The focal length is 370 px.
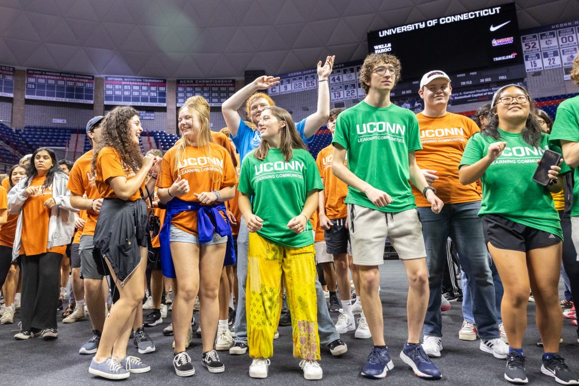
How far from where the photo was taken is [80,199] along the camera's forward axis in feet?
8.33

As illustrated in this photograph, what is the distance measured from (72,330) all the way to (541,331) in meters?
3.64

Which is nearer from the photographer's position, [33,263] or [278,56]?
[33,263]

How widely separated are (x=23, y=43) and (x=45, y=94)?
1864 millimetres

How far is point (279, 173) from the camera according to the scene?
2.21 metres

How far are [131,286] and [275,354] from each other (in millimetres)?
1019

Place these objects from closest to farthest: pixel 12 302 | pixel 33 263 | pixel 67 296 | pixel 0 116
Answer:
1. pixel 33 263
2. pixel 12 302
3. pixel 67 296
4. pixel 0 116

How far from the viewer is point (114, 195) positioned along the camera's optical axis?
2215 mm

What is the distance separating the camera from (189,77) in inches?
621

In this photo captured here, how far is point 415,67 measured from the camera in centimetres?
1191

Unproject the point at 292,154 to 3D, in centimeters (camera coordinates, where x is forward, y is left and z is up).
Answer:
(227, -2, 23)

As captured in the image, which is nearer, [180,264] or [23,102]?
[180,264]

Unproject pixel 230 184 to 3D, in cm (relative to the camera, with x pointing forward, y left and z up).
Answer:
(250, 39, 6)

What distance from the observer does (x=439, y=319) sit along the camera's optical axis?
2375 mm

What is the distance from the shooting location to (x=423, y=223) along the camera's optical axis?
2465 millimetres

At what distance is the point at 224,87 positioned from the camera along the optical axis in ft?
51.9

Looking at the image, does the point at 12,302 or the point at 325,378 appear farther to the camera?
the point at 12,302

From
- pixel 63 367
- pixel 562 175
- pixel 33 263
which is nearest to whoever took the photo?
pixel 562 175

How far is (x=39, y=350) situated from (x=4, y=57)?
15251 mm

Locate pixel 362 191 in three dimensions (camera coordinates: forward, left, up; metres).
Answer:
(2.09, -0.41, 0.01)

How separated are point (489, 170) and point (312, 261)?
1.12 metres

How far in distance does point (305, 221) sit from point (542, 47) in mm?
13989

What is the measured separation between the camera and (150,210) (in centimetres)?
276
